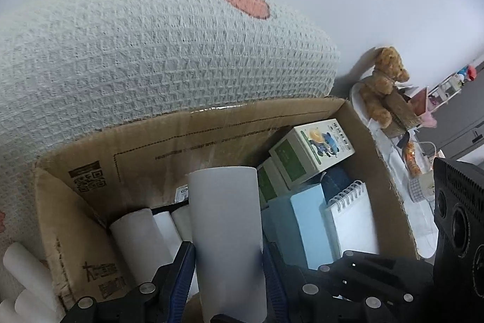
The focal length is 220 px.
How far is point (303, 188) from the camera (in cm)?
19.8
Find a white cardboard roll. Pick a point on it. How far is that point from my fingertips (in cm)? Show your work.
Where the fingertips would meet: at (231, 250), depth ≈ 13.1 cm
White cardboard roll: at (223, 194), depth ≈ 11.3 cm
Forward = object depth - fingertip depth = 11.3 - 13.1 = -1.8 cm
Right of the fingertips ≈ -0.4 cm
Down from the fingertips ≈ -3.5 cm
Straight-line distance = √(forward² + right² + down²) = √((-1.8)² + (-0.4)² + (-3.5)²) = 4.0 cm
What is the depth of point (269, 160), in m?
0.218
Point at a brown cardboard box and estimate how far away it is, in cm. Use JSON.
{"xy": [124, 169], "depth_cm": 12.6}
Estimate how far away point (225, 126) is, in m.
0.144
